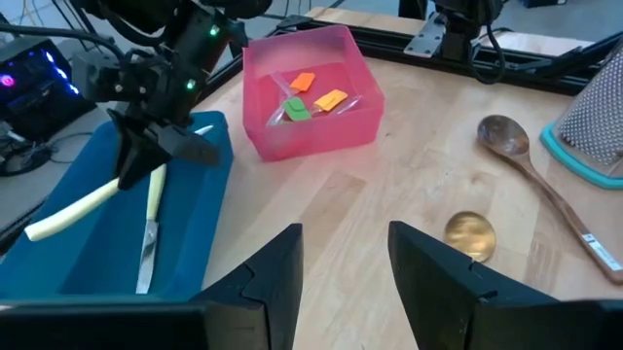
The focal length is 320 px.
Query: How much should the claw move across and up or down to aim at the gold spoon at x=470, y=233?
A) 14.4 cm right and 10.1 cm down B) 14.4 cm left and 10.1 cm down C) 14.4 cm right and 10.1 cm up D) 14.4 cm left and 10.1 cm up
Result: A
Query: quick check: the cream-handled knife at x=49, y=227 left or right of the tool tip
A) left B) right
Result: A
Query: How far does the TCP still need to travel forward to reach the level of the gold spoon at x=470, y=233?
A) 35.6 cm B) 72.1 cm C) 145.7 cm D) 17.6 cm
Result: D
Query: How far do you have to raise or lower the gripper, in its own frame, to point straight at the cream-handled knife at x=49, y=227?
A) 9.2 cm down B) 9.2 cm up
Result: A
